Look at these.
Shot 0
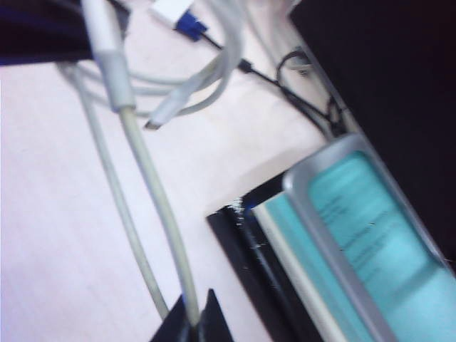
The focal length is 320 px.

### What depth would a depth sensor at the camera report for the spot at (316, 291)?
It's about 343 millimeters away.

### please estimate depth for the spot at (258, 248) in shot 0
Approximately 361 millimeters.

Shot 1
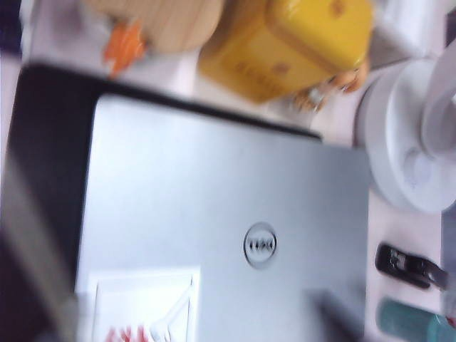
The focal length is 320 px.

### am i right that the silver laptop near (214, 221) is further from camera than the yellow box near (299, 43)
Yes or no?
yes

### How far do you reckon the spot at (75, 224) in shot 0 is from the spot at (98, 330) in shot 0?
approx 109 millimeters

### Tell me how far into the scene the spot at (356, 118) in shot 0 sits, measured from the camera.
I'd say 283 millimeters.

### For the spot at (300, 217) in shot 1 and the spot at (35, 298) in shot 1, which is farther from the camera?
The spot at (300, 217) in shot 1 sits farther back.

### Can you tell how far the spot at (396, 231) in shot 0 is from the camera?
Maybe 371 millimeters.

